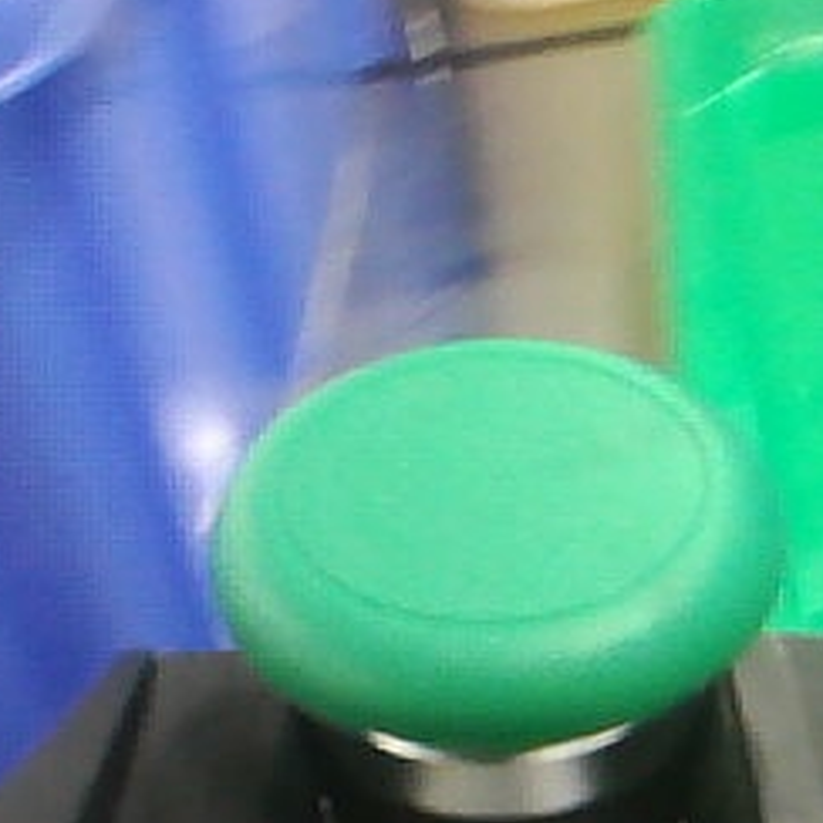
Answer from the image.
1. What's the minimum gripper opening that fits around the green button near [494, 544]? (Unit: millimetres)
33
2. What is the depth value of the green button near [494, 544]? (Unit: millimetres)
98
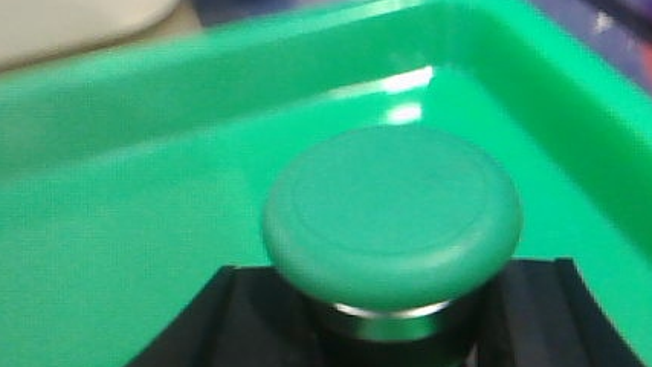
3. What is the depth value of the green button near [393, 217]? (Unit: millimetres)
102
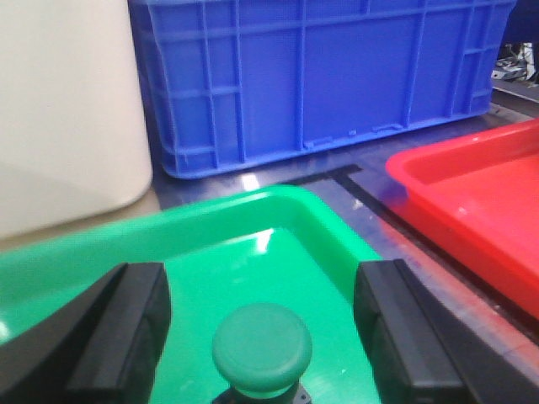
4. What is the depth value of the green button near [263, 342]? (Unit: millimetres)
158
